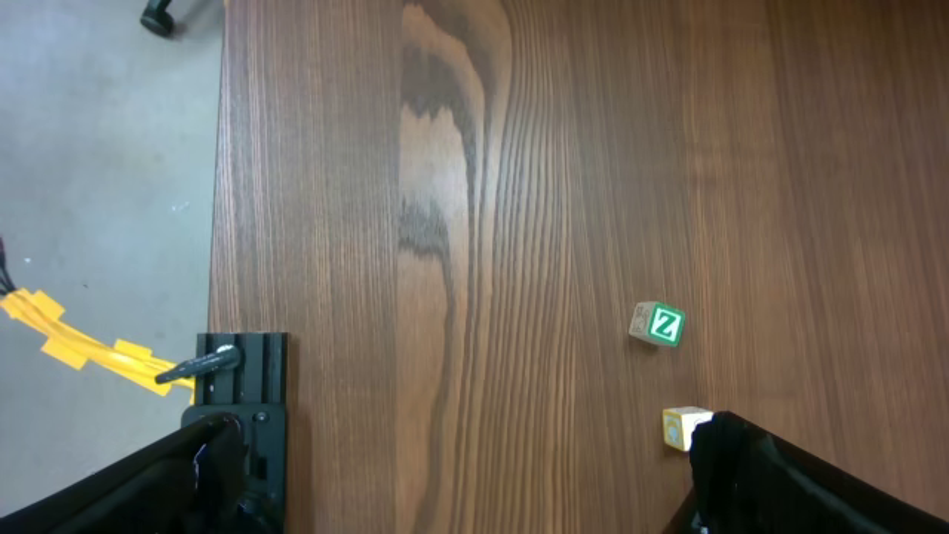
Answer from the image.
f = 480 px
Input: What's the minimum gripper opening that fits around the green-faced cube located at <657, 324>? (Unit: mm) Roughly is fine. Return JSON.
Output: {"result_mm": 40}
Input: Find the distance between the pale whitish block located at <679, 417> and the camera. (Unit: mm) Roughly is fine. Return JSON.
Output: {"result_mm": 401}
Input: What's the distance from my viewpoint to the green-faced cube located at <657, 324>? (Unit: mm) Roughly is fine. Return JSON.
Output: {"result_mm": 398}
